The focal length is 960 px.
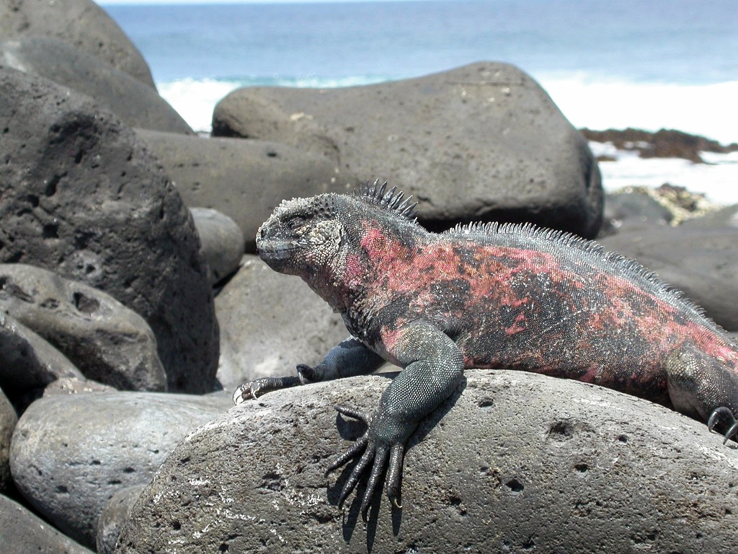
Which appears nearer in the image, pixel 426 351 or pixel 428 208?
pixel 426 351

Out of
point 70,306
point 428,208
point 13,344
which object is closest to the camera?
point 13,344

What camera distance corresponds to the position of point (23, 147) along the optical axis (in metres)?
6.52

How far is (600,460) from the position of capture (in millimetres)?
3148

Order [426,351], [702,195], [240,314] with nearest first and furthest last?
[426,351] < [240,314] < [702,195]

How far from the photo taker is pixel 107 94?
10398 mm

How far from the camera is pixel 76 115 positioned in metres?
6.61

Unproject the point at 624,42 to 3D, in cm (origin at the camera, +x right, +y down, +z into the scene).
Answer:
(1398, -1284, 5247)

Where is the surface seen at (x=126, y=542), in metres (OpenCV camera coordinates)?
(-0.87, 0.96, 3.45)

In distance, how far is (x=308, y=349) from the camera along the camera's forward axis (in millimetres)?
7887

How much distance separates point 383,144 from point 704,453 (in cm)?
798

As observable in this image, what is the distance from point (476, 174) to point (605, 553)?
767 centimetres

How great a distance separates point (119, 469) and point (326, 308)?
3595mm

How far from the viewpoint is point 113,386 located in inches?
239

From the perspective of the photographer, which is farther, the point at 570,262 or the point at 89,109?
the point at 89,109

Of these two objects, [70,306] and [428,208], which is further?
[428,208]

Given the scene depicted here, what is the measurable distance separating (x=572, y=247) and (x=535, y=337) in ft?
1.54

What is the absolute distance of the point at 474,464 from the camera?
3.21m

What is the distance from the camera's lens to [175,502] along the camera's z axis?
11.0ft

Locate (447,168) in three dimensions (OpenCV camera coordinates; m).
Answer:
(0.87, -1.20, 10.59)

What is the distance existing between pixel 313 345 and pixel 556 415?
4.79m

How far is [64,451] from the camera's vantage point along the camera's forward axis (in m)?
4.57

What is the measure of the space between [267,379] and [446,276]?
867 millimetres
